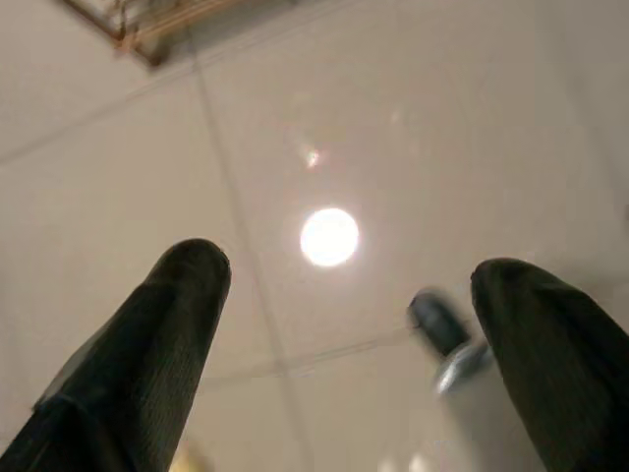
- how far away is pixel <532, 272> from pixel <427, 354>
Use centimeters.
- 59.4 centimeters.
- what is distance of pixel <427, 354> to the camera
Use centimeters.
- 63.9 centimeters.
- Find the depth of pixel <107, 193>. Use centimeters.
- 83.2 centimeters.
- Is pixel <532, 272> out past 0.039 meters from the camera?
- Yes.
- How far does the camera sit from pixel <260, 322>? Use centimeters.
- 72.1 centimeters.
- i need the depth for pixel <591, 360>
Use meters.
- 0.064 meters.
